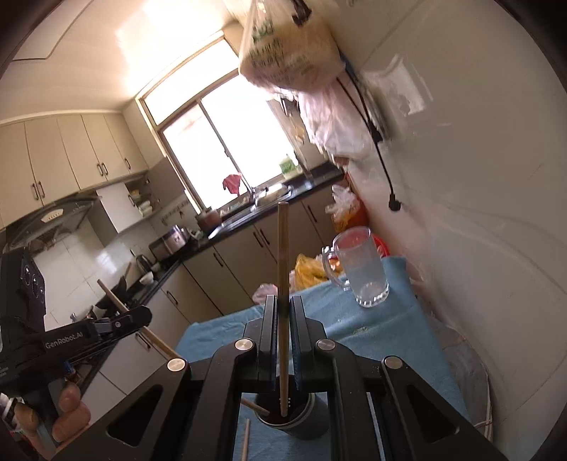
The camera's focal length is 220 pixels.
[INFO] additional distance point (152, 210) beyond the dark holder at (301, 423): 1.84m
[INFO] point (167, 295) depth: 1.40m
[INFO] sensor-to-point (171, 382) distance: 0.05m
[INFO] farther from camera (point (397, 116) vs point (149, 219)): point (149, 219)
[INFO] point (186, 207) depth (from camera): 2.08m
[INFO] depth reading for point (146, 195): 2.00m
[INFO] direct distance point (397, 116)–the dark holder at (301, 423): 0.52m
